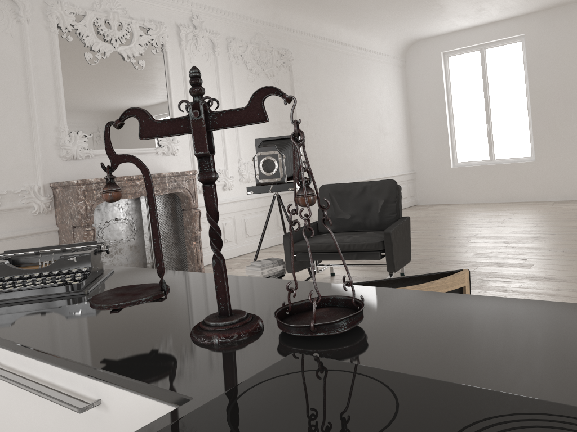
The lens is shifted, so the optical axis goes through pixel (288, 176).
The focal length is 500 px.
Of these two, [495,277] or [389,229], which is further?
[495,277]

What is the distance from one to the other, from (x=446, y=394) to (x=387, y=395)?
0.22ft

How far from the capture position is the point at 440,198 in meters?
11.5

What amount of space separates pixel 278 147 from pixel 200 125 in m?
4.33

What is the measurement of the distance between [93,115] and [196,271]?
82.1 inches

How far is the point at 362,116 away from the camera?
1003cm

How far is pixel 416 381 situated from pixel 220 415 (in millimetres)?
242

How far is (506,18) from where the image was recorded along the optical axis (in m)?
10.3

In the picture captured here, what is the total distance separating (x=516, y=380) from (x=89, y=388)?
632 mm

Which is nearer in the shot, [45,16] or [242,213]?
[45,16]

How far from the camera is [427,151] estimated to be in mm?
11602

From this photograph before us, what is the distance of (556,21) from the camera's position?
9.82 meters

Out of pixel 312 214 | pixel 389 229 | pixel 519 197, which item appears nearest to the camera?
pixel 389 229

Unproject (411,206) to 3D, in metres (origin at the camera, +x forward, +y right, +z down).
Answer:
(11.54, 2.84, 0.71)

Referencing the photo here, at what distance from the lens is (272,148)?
197 inches

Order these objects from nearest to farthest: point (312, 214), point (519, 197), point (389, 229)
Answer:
point (389, 229), point (312, 214), point (519, 197)

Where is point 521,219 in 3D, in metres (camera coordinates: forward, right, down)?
(7.96, 3.73, 0.69)

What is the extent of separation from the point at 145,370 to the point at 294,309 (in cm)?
29

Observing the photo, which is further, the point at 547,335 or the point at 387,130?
the point at 387,130

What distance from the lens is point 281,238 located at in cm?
771

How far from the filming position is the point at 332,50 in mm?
9267

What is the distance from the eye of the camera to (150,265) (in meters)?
5.91

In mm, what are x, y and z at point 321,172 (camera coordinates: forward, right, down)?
(8739, 578, -67)
